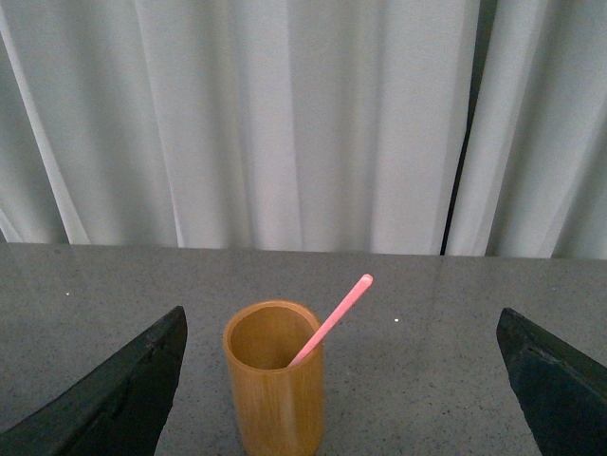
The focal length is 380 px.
Comparing distances from the fingertips to the chopstick and to the holder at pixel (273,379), the shorter one belongs to the chopstick.
